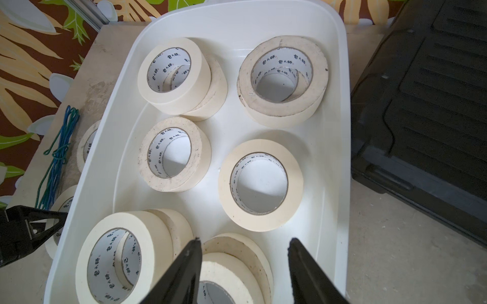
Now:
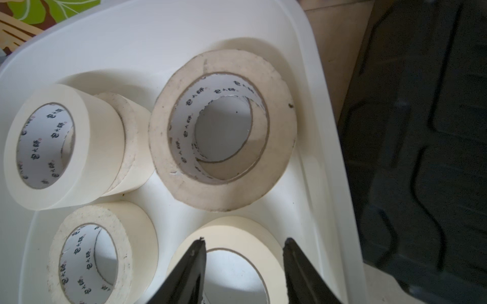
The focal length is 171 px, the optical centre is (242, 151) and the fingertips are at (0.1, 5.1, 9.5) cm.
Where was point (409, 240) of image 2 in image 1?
[376, 137]
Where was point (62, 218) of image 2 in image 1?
[156, 122]
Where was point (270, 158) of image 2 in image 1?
[310, 93]
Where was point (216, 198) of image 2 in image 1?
[274, 109]
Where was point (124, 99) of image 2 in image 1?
[214, 59]
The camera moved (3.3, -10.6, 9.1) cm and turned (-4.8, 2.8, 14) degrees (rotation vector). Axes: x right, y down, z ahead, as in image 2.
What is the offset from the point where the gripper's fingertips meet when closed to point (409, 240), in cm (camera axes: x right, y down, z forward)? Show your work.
Match in image 1: (376, 137)
Lens distortion: small
With the camera's turn undone = (376, 137) rotated by (4.8, -2.8, -14) degrees = (356, 93)
Disparity in y = 93 - 240 = -147 px
Pixels from centre = 93 - 151 = -58 px
Depth = (focal length × move down - pixels from centre × move ahead) / disparity = (171 × (-10.6) - (-58) × 9.1) / (-147) = (-1812.6 - (-527.8)) / (-147) = -1284.8 / (-147) = 8.7 cm
Right of the camera ≈ 8.5 cm
Down from the camera ≈ 4.2 cm
Offset = (right, down, depth) - fingertips = (8.5, 4.2, 8.7) - (0.1, 5.1, 9.5) = (8.4, -0.9, -0.8) cm
If I closed now, would that point be between the fingertips? no
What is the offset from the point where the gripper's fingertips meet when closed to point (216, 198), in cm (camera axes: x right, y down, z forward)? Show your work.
Match in image 1: (274, 109)
Lens distortion: small
With the camera's turn undone = (274, 109) rotated by (4.8, -2.8, -14) degrees = (253, 88)
Disparity in y = 88 - 198 = -110 px
Pixels from centre = 88 - 151 = -63 px
Depth = (focal length × move down - pixels from centre × move ahead) / disparity = (171 × (-10.6) - (-63) × 9.1) / (-110) = (-1812.6 - (-573.3)) / (-110) = -1239.3 / (-110) = 11.3 cm
Right of the camera ≈ -1.7 cm
Down from the camera ≈ 2.9 cm
Offset = (right, down, depth) - fingertips = (-1.7, 2.9, 11.3) - (0.1, 5.1, 9.5) = (-1.8, -2.2, 1.8) cm
If I closed now, would that point be between the fingertips? no
